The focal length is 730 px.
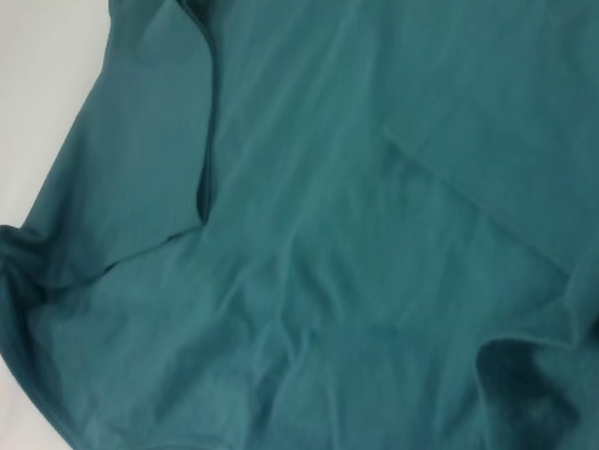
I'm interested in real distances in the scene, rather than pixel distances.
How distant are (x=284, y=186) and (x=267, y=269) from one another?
40mm

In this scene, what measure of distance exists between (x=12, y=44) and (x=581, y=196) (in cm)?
60.7

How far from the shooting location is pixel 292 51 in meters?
0.368

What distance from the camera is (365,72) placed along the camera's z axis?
32.3 cm

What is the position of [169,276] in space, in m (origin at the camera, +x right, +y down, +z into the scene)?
(-0.067, 0.027, 0.387)

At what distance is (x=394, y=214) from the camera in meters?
0.286

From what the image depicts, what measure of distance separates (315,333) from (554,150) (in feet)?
0.392

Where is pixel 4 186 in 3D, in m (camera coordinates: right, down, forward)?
(-0.231, -0.030, 0.598)

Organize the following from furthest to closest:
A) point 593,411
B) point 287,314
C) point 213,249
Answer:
1. point 213,249
2. point 287,314
3. point 593,411

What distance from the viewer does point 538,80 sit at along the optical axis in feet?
0.832

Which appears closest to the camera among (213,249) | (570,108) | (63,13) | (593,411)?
(593,411)

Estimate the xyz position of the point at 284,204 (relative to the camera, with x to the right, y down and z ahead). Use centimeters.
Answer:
(-0.7, -0.9, 33.7)

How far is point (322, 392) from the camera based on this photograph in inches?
11.28

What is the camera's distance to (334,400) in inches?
11.05

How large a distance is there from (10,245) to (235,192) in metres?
0.195

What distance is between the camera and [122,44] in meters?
0.494

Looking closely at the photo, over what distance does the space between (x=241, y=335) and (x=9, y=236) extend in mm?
227

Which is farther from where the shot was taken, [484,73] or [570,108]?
[484,73]

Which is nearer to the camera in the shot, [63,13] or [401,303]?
[401,303]

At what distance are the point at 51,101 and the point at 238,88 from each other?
248 mm

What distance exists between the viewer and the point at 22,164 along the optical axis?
58.6 cm

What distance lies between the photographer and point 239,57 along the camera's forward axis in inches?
15.79
